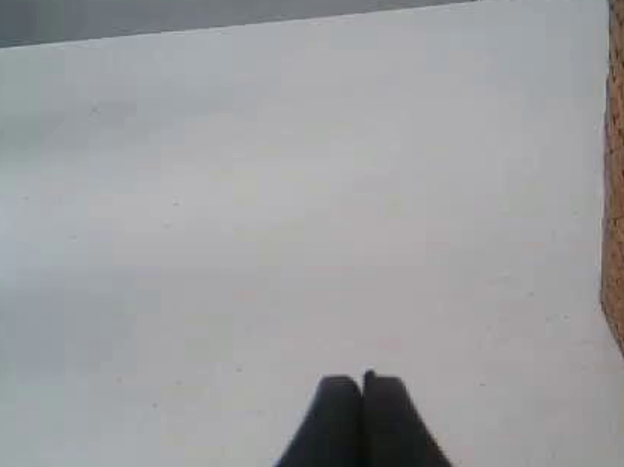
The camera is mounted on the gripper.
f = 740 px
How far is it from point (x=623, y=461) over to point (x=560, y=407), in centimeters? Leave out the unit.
3.3
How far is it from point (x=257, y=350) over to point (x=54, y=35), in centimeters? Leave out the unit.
84.7
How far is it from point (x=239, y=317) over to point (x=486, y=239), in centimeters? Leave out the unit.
14.2
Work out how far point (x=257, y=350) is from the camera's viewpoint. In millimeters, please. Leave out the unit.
352
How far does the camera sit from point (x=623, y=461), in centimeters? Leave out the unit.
28.1
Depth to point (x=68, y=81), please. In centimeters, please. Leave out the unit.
65.0
